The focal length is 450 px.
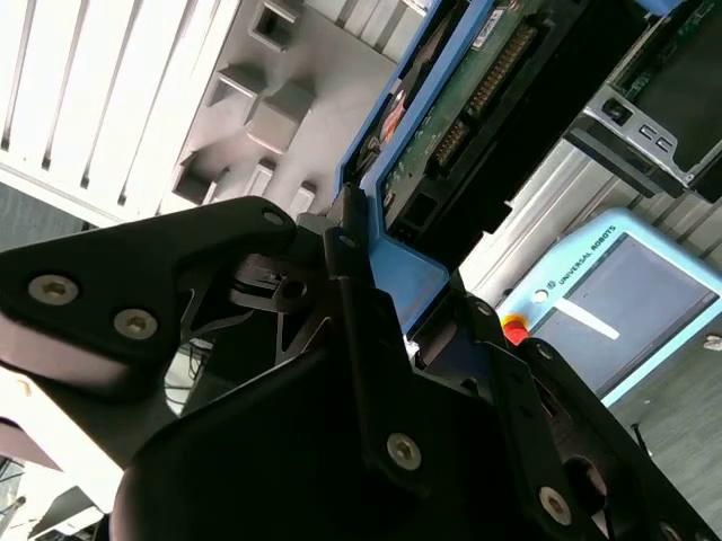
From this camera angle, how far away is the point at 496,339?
11.9 cm

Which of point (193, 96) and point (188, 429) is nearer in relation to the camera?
point (188, 429)

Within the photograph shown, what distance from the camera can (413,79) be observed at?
0.194 meters

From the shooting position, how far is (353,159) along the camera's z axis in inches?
9.12

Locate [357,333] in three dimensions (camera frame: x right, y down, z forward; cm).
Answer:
(-0.1, 1.3, 8.6)

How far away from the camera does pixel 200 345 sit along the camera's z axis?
1308mm

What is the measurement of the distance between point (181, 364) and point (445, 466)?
5.092ft

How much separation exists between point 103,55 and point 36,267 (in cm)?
42.8

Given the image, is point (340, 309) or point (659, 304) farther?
point (659, 304)

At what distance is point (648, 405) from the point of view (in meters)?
1.786

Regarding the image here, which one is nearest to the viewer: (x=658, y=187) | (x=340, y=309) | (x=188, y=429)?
(x=188, y=429)

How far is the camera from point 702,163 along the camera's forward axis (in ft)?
0.939

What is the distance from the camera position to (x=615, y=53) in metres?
0.108

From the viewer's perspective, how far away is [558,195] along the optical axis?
1.545 ft

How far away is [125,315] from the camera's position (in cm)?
7.1

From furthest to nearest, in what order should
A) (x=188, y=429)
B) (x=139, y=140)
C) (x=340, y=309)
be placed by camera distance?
1. (x=139, y=140)
2. (x=340, y=309)
3. (x=188, y=429)

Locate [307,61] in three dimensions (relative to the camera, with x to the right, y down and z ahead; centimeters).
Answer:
(-4.7, -18.6, 40.3)

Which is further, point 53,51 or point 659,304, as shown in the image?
point 659,304

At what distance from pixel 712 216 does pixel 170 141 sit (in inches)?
22.92

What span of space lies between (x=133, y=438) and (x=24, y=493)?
92.84 inches

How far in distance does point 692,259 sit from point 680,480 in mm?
2138

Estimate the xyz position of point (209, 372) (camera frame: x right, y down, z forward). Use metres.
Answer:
(-0.404, 0.284, 1.197)

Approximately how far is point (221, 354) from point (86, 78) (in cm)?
95.0
